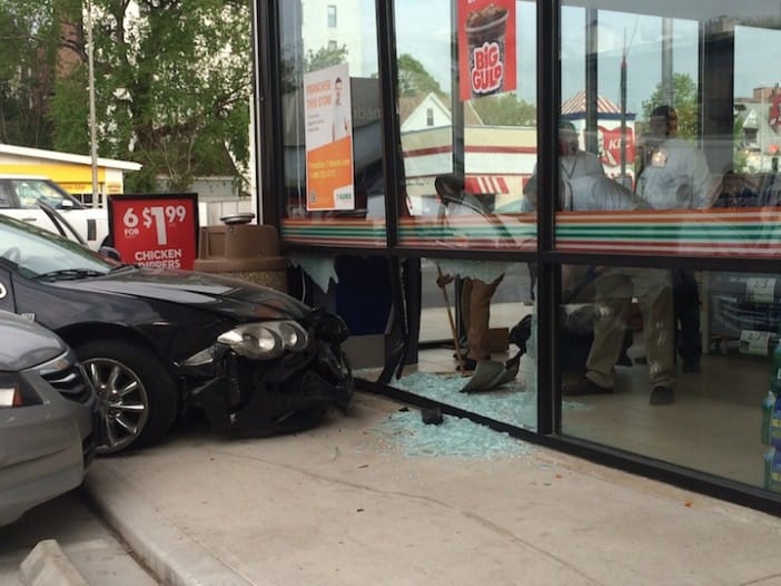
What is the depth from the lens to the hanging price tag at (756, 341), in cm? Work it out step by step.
Opposite edges: (740, 335), (772, 335)
True size across the view ≈ 20.9 cm
Size in pixels = 772 - 740 = 32 px
Focal length ≈ 890 px
Distance from the camera = focal length * true size / size in pixels = 890 * 20.9 / 32 = 581.3 cm
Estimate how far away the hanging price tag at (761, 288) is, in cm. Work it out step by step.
Opposite edges: (745, 290), (774, 290)
True size across the view ≈ 17.1 cm
Size in pixels = 774 - 745 = 29 px
Distance from the camera = focal length * true size / size in pixels = 890 * 17.1 / 29 = 524.8 cm
